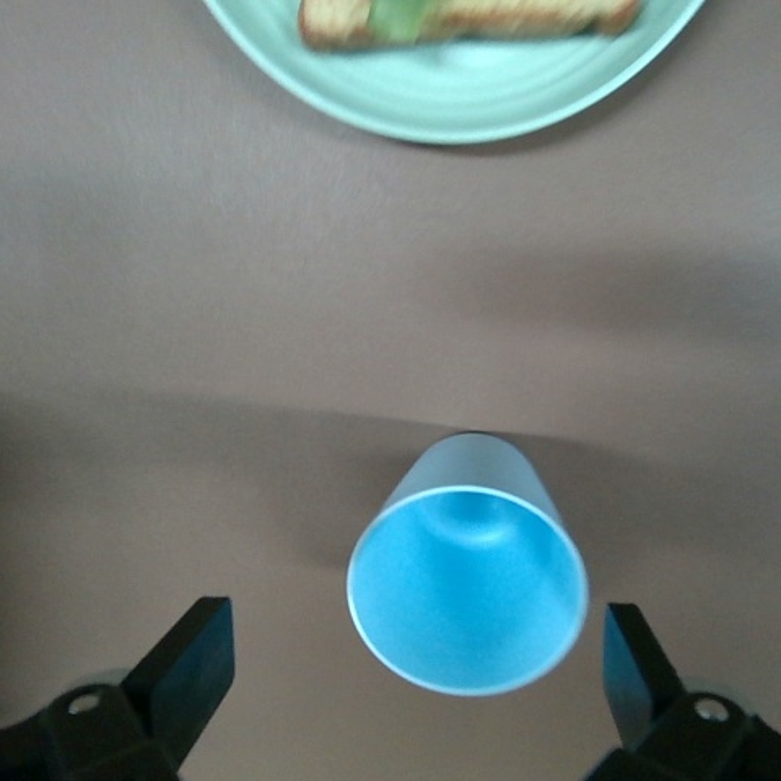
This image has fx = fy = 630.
From the wrist camera, does the blue cup at 466,586 show up left or right of the gripper?
right
Could you work out how far sideways the hand must move to line up with the plate at 456,90, in centimeters? Round it. Digits only. Positive means right.
+1
If I want the jaws centered on the plate at 456,90 vertically in the wrist view, how far up or down do I go, in centimeters? Round it. Digits only. Positive means up.
+17
